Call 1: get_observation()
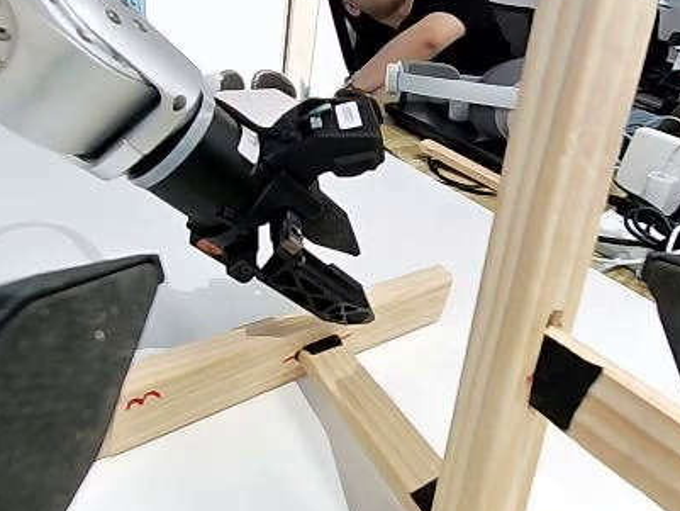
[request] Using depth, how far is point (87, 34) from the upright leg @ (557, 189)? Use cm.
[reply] approx. 17.1 cm
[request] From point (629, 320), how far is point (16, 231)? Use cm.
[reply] approx. 45.8 cm
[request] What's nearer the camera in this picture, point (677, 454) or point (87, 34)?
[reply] point (677, 454)
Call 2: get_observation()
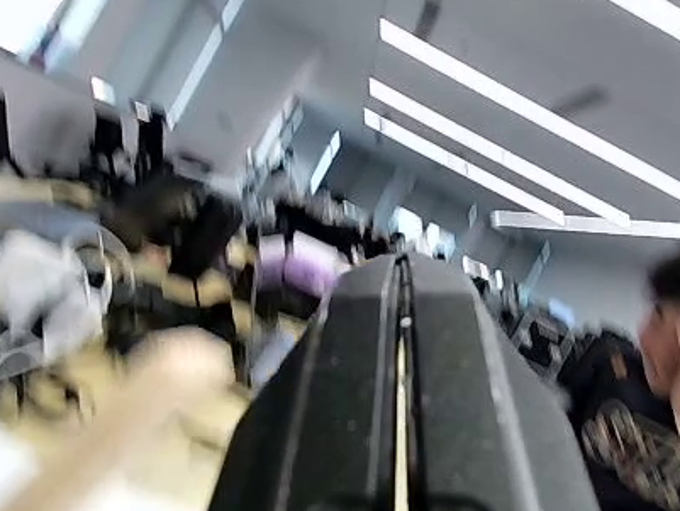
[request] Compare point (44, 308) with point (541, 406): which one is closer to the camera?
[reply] point (541, 406)
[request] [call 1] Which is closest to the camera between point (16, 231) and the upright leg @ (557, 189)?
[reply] the upright leg @ (557, 189)
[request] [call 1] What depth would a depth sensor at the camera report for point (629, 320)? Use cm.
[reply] approx. 39.8 cm
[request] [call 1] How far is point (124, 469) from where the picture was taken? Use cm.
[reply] approx. 24.5 cm
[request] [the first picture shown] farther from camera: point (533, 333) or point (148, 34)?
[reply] point (148, 34)
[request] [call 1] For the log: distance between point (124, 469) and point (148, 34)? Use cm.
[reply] approx. 18.6 cm
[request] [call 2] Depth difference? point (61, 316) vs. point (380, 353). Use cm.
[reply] approx. 51.8 cm
